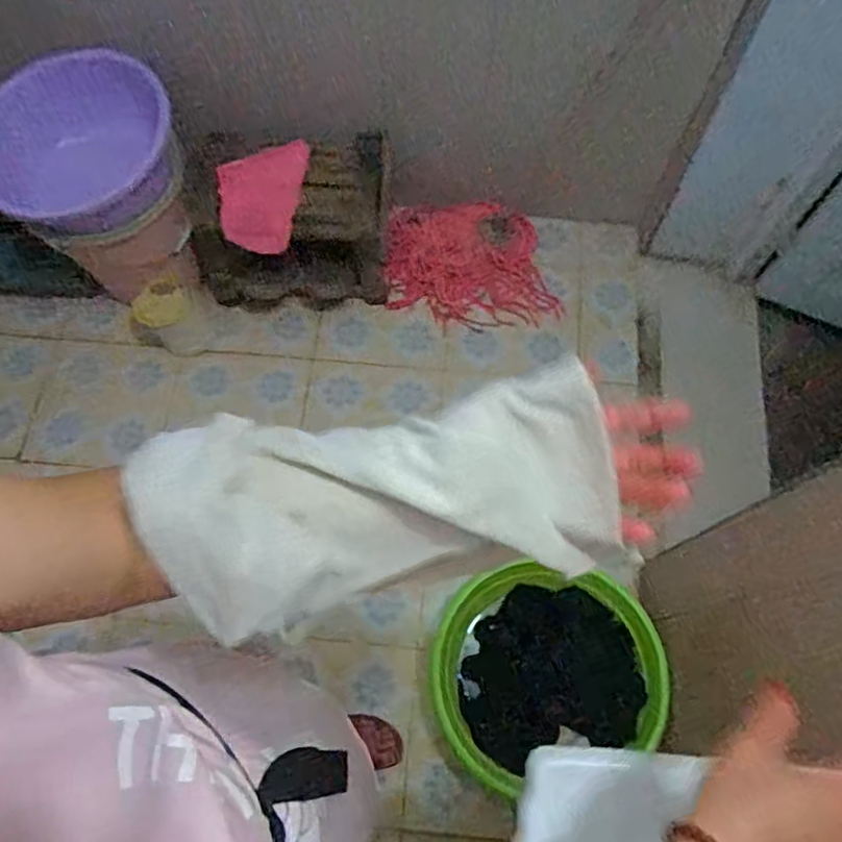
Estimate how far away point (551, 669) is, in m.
1.164
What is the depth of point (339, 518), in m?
0.345
